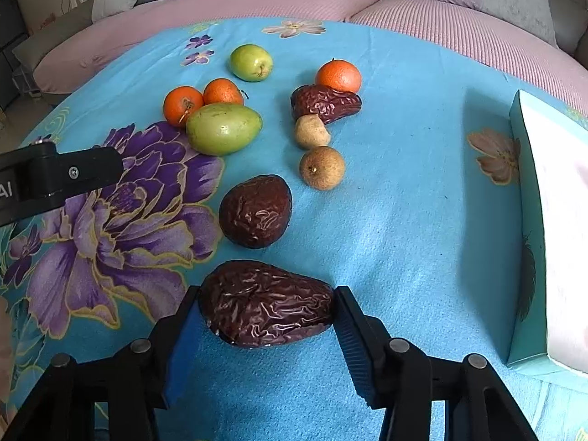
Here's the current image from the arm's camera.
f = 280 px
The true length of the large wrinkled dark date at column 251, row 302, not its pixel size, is 0.05 metres.
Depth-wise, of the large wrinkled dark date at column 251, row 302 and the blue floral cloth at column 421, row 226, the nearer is the large wrinkled dark date.
